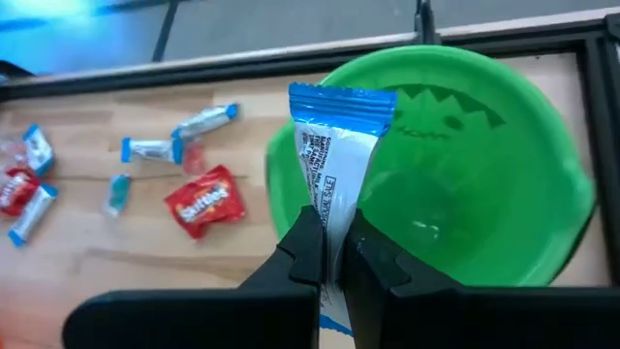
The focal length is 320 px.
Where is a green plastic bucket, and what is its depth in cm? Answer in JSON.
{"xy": [477, 195], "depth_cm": 26.0}
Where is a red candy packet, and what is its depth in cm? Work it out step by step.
Pixel: (205, 203)
Opposite edges: (177, 220), (237, 187)
Span in the image = √((237 - 177)² + (220 - 187)²) = 68 px
Physical span ≈ 7.6 cm
Distance = focal length · physical span / span in the image = 320 · 7.6 / 68 = 35.8 cm
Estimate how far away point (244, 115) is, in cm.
38.9
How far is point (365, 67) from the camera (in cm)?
21.0
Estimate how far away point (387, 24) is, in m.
1.336
